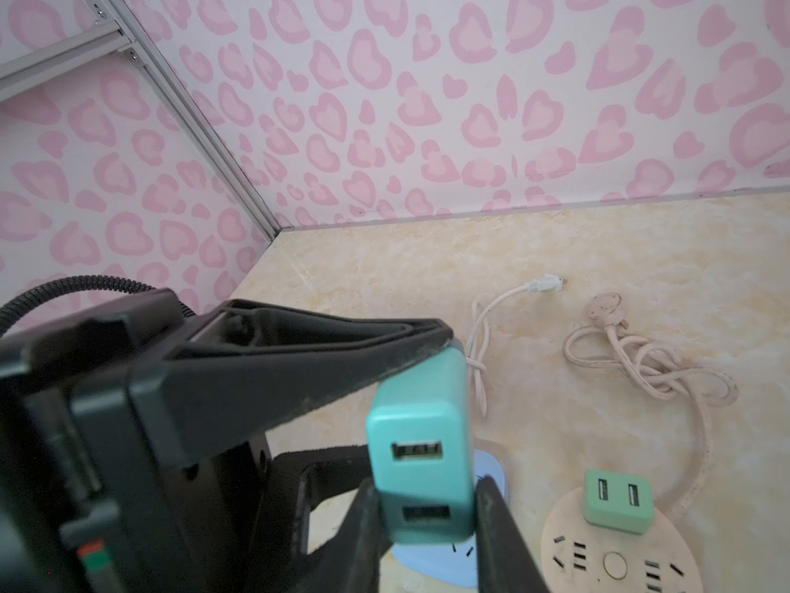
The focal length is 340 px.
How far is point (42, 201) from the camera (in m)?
0.509
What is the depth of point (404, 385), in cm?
9.1
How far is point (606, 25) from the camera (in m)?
0.396
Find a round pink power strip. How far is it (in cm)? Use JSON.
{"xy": [620, 557], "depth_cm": 24.0}
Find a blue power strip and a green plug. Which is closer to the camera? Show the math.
Blue power strip: at (447, 568), depth: about 26.8 cm
Green plug: at (618, 500), depth: about 22.4 cm
Comparison: 22.4 < 26.8
Closer: green plug
